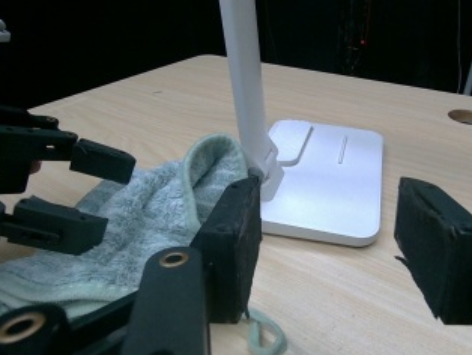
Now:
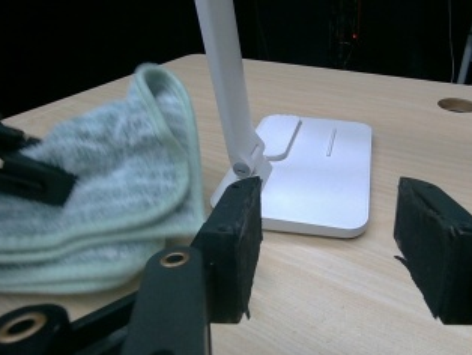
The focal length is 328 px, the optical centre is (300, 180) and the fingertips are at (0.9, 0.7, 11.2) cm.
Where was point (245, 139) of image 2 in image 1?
[260, 143]
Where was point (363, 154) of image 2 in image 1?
[374, 162]
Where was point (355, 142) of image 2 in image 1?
[366, 150]
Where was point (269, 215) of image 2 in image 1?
[281, 221]
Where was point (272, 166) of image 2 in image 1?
[284, 171]
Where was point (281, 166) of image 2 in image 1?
[293, 171]
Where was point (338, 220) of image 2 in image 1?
[349, 228]
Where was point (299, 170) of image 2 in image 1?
[311, 176]
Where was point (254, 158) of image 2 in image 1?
[268, 163]
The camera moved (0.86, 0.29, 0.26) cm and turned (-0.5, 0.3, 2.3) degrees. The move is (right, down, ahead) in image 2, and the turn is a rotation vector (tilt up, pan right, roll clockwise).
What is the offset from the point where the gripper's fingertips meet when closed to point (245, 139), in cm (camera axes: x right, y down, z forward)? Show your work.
In image 1: (260, 143)
Lens distortion: small
Corrected for the turn = (260, 143) rotated by (0.5, -0.3, -2.3) degrees = (257, 142)
Shift in x = 257 − 245 = 12 px
Pixels from centre = 257 − 300 = -43 px
Depth = (focal length × move right − pixels from centre × move ahead) / shift = (328 × 0.86 − (-43) × 0.26) / 12 = (282.08 − (-11.18)) / 12 = 293.26 / 12 = 24.4 cm
Right of the camera = (x − centre x) × depth / focal length = (245 − 300) × 24.4 / 328 = -4.1 cm
Down from the camera = (y − centre y) × depth / focal length = (139 − 180) × 24.4 / 328 = -3.0 cm
Offset = (right, down, depth) − fingertips = (-4.1, -3.0, 24.4) − (0.9, 0.7, 11.2) = (-5.0, -3.7, 13.2) cm
Between the fingers? no
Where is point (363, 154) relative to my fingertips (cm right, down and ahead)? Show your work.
In image 1: (374, 162)
Lens distortion: small
Corrected for the turn = (374, 162) rotated by (0.5, -0.3, -2.3) degrees = (371, 156)
Shift in x = 371 − 363 = 8 px, too small to triangulate
Depth by eye ≈ 30.4 cm
Right of the camera = (x − centre x) × depth / focal length = (363 − 300) × 30.4 / 328 = 5.8 cm
Down from the camera = (y − centre y) × depth / focal length = (154 − 180) × 30.4 / 328 = -2.4 cm
Offset = (right, down, depth) − fingertips = (5.8, -2.4, 30.4) − (0.9, 0.7, 11.2) = (4.9, -3.1, 19.2) cm
Between the fingers? no
